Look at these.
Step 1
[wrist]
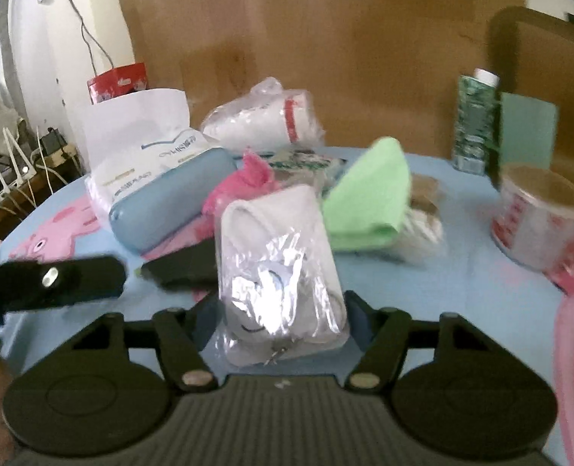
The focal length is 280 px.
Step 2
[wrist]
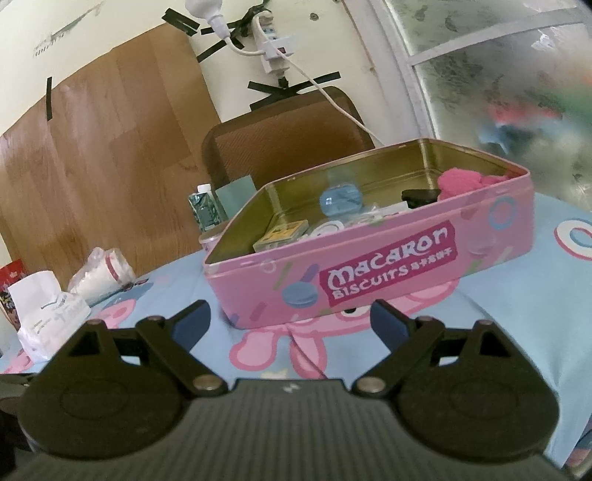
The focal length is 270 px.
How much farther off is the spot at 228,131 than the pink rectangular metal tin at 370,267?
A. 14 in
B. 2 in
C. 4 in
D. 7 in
A

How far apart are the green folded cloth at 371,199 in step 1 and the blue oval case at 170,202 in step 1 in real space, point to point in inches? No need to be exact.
7 in.

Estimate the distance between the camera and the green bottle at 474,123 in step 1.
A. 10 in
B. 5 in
A

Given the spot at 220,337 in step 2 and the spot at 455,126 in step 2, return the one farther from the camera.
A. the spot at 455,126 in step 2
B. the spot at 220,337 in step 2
A

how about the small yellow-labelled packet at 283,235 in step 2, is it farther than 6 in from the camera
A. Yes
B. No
A

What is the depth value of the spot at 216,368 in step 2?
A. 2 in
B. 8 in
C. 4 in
B

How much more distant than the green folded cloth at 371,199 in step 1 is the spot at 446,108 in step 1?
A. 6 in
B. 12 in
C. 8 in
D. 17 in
A

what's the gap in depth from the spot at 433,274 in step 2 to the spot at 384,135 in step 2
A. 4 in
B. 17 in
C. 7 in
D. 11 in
B

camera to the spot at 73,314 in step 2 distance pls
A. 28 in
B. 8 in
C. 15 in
C

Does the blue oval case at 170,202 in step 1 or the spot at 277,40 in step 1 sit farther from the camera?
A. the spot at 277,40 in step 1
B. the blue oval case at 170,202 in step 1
A

